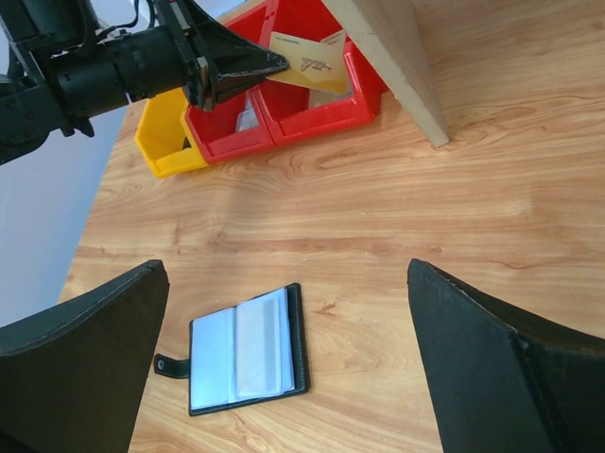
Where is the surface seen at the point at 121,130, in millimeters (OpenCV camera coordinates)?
(-377, -200, 826)

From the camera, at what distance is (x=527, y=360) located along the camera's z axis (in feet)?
0.250

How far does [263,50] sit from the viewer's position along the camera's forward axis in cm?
39.4

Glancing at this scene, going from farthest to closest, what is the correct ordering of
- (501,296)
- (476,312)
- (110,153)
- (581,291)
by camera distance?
(110,153), (501,296), (581,291), (476,312)

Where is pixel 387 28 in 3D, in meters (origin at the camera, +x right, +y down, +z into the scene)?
(0.057, -0.134, 0.275)

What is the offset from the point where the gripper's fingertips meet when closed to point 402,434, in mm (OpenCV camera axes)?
(84, 134, 148)

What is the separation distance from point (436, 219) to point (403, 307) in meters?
0.078

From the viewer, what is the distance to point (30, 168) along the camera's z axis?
2.429 ft

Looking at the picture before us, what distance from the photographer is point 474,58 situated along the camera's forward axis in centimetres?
37.4

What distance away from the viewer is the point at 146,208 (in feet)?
2.115

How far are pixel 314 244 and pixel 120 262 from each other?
1.241 ft

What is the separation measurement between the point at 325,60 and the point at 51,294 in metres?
0.683

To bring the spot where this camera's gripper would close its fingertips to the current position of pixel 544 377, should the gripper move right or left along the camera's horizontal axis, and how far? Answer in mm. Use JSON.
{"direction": "right", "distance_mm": 54}

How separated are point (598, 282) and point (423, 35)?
0.944ft

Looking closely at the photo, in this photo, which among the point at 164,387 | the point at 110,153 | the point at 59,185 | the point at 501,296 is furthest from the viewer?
the point at 110,153

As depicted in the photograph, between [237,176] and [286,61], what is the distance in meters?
0.176

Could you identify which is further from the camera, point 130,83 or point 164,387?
point 164,387

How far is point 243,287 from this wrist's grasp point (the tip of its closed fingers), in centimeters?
30.9

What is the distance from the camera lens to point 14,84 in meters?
0.304

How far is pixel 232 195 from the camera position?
1.701 feet

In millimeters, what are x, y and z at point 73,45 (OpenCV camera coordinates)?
(-184, -146, 315)

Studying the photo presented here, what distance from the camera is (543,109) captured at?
319 mm

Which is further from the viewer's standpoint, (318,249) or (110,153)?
(110,153)

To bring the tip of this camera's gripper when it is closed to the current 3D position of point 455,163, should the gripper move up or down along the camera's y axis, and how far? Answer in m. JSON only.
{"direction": "up", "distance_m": 0.070}

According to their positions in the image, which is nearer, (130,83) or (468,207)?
(468,207)

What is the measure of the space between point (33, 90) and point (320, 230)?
10.85 inches

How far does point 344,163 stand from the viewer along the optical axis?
1.385ft
